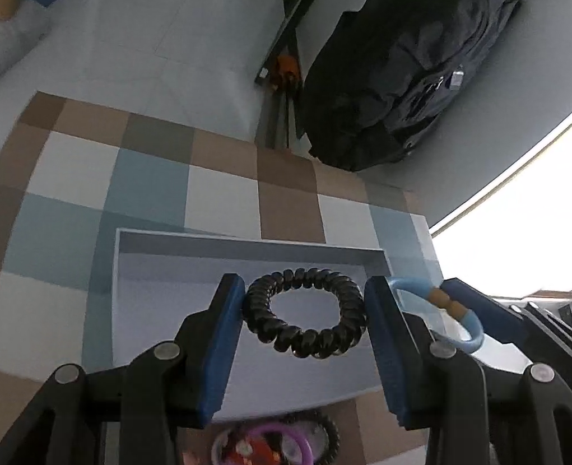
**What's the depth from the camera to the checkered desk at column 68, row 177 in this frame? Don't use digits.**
Twenty-two centimetres.

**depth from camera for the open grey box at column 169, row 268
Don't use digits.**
Twenty-one centimetres.

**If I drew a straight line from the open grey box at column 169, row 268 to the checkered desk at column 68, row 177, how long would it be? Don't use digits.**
Eleven centimetres.

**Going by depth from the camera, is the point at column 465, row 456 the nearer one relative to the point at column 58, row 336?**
Yes.

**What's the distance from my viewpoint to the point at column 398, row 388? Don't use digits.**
Seven centimetres.

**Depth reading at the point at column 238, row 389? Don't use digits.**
Twenty-one centimetres.

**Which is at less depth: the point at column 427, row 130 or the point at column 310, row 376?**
The point at column 310, row 376.

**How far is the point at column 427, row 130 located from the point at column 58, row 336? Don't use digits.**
Fifty-five centimetres.

